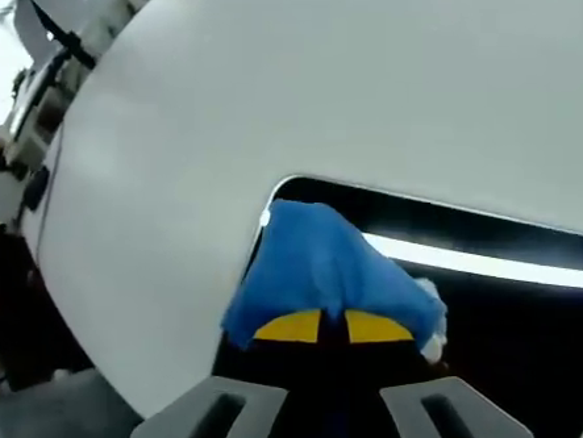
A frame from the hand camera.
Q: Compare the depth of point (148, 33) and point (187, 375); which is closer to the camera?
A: Point (187, 375)
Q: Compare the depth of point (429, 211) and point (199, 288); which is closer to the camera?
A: Point (429, 211)
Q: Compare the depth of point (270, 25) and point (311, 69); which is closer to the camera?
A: Point (311, 69)
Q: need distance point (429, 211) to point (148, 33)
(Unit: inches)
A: About 21.9 inches
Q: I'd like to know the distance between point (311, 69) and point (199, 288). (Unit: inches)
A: About 7.3 inches
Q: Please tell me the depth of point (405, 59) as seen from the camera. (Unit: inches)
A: About 6.6 inches
